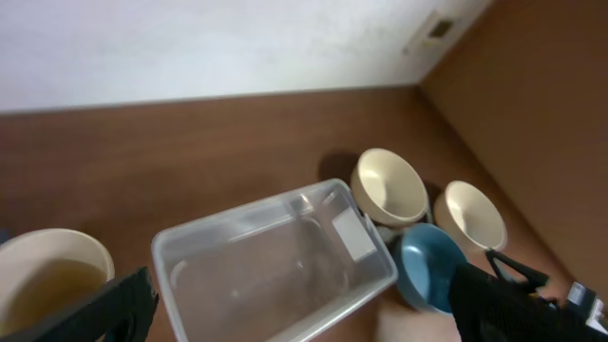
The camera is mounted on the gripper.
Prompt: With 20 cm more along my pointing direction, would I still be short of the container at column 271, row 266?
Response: Yep.

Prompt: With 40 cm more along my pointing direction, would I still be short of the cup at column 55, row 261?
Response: Nope.

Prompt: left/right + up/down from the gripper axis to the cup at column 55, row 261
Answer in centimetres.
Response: The sideways and vertical offset from the gripper's axis to the cup at column 55, row 261 is 25.0 cm left and 14.4 cm down.

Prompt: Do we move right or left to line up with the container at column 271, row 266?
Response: Left!

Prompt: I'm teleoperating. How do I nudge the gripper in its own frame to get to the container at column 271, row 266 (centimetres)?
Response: The gripper should go 5.5 cm left, 28.6 cm down and 31.1 cm forward.

